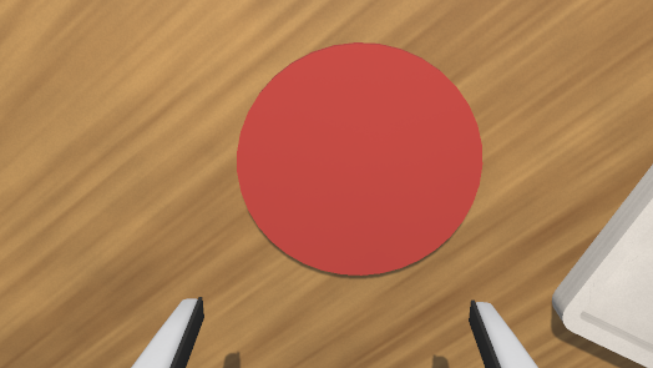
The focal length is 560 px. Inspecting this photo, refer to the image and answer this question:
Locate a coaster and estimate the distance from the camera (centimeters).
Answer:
(359, 159), 21.7 centimeters

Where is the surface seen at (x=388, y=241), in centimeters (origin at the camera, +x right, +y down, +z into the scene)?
(2.5, 2.3, 23.0)

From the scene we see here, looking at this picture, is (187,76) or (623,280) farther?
(623,280)

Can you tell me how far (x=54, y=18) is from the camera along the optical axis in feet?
0.666

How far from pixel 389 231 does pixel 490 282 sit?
52 mm

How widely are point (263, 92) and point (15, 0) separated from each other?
95mm

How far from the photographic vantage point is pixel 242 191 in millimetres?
223

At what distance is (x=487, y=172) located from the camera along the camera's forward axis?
22.2 cm

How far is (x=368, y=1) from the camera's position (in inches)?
7.83

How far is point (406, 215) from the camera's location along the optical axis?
22.5 centimetres

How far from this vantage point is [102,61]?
0.685ft

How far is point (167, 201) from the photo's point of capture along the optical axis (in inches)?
9.04

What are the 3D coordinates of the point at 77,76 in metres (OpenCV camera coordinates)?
(-0.094, -0.040, 0.211)

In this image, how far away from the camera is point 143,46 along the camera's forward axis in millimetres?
206

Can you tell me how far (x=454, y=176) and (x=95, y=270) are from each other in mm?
156

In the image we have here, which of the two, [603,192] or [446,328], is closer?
[603,192]

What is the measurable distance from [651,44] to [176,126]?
0.179 meters
